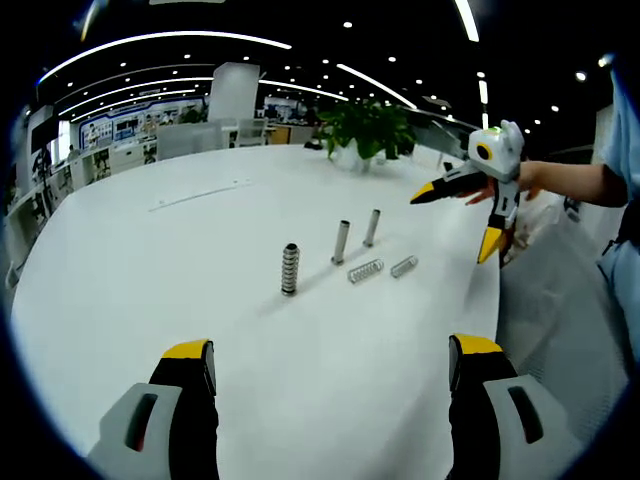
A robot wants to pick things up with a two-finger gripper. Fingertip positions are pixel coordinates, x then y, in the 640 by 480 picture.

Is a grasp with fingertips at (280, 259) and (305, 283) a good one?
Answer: Yes

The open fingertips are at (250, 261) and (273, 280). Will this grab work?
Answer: No

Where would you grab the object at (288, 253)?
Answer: [[278, 264], [302, 279]]

